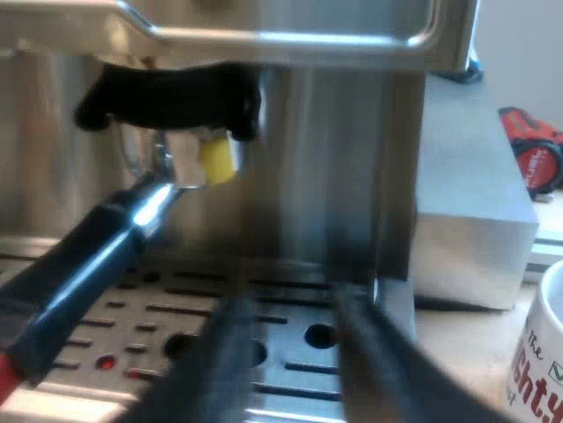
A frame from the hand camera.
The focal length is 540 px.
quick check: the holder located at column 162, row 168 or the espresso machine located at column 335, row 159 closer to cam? The holder
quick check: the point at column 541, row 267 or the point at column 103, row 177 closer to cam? The point at column 103, row 177
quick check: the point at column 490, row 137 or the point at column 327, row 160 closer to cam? The point at column 327, row 160
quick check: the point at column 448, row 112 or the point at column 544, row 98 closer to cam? The point at column 448, row 112
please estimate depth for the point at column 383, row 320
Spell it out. Eleven centimetres
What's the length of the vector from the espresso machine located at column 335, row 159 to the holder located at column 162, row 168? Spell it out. Ten centimetres
